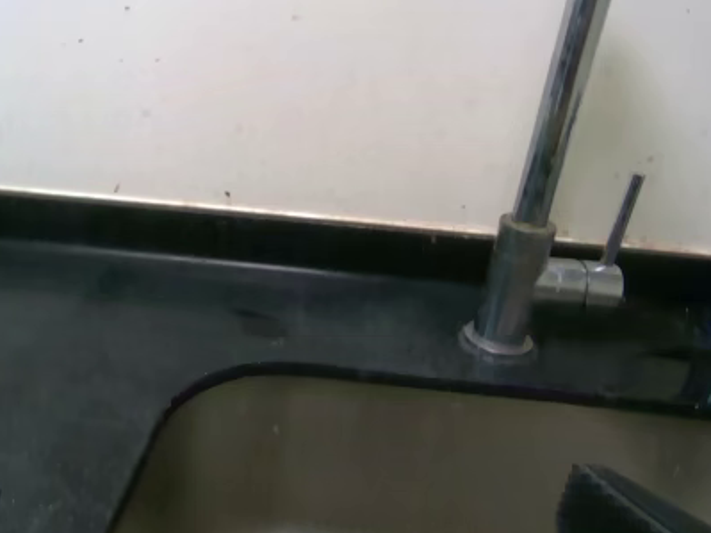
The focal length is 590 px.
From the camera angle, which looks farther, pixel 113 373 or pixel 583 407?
pixel 583 407

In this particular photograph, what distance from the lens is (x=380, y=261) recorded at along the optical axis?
1.746ft

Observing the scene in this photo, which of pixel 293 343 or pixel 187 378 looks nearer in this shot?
pixel 187 378

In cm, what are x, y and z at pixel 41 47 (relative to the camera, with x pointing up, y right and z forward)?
(18.2, -25.9, 45.4)

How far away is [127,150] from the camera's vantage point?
493 millimetres

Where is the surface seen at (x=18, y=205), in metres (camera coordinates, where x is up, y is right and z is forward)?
(0.056, -0.307, 0.497)

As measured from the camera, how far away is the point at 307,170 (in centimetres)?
50.9

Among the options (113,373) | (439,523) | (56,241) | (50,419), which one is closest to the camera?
(50,419)

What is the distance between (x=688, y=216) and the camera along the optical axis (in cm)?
54.7

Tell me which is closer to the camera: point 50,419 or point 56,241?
point 50,419

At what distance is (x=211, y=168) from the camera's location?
0.504 metres

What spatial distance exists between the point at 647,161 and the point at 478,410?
0.871 feet

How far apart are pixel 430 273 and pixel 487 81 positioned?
6.60 inches

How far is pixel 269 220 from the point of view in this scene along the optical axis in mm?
513

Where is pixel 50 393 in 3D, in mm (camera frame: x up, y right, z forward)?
(-80, -192, 345)

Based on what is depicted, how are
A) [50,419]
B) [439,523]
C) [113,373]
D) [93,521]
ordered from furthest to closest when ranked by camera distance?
[439,523] → [113,373] → [50,419] → [93,521]

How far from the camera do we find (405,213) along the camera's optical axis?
529 millimetres

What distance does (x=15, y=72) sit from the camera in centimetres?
46.0

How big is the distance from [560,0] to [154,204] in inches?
14.36

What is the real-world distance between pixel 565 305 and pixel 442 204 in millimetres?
141

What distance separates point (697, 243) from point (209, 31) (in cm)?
46.0

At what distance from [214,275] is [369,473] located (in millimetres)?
213

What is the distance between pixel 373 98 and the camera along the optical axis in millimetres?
485
